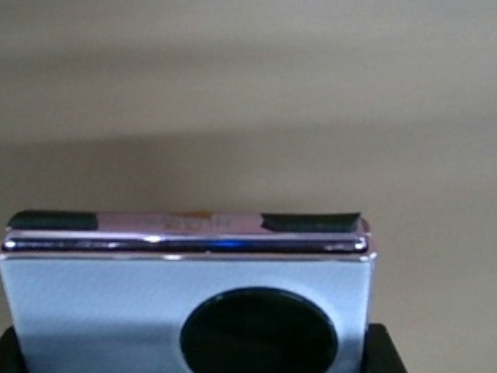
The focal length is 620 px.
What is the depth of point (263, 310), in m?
0.13
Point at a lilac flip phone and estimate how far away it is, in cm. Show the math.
Position in the image: (187, 345)
Endpoints: (23, 348), (360, 348)
Size in pixels = 360 - 23 = 337 px
Physical size ≈ 7.3 cm
Depth = focal length · physical size / size in pixels = 620 · 7.3 / 337 = 13.4 cm
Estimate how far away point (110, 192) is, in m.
0.20
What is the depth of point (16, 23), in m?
0.18
